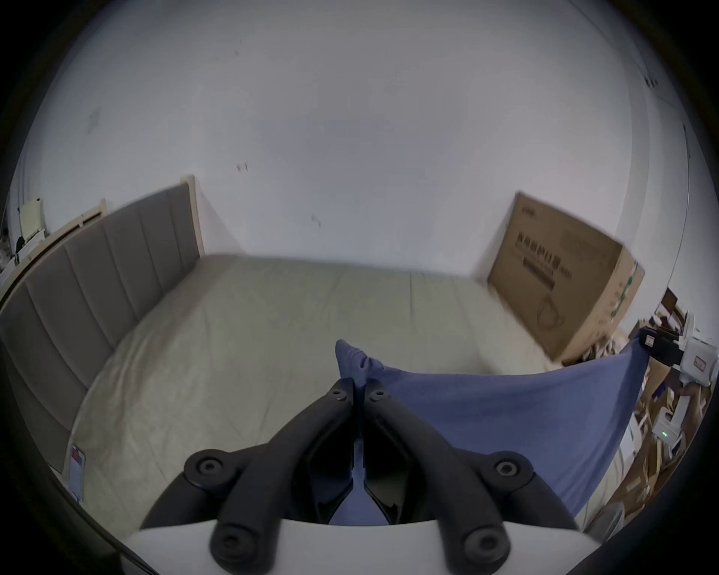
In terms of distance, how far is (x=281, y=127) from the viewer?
63.4 cm

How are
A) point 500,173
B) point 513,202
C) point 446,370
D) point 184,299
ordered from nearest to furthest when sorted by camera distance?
1. point 446,370
2. point 184,299
3. point 500,173
4. point 513,202

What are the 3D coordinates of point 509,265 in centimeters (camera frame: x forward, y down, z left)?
(88.0, -11.0, -73.7)

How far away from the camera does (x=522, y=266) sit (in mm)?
789

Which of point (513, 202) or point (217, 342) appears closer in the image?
point (217, 342)

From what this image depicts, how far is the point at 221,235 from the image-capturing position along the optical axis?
33.83 inches

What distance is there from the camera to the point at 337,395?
89mm

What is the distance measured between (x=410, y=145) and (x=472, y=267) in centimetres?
66.9

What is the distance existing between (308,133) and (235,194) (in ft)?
1.332

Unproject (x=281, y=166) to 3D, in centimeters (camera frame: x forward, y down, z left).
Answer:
(72.1, -48.8, 31.6)

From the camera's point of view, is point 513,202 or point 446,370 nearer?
point 446,370

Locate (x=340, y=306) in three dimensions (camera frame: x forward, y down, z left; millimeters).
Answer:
(682, 59, 63)

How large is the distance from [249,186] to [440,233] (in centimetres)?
86.3

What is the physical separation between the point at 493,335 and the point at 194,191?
137.8 cm

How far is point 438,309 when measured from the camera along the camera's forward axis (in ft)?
2.409

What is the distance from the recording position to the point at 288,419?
1.168 ft

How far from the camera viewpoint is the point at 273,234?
2.888ft

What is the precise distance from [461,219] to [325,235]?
62.1cm

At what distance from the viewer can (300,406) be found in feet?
1.265

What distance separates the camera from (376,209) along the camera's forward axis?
2.766 ft

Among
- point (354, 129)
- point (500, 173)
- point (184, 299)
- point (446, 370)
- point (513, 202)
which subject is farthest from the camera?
point (513, 202)

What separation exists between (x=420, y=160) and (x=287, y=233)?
64.0cm

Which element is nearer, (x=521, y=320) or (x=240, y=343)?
(x=240, y=343)
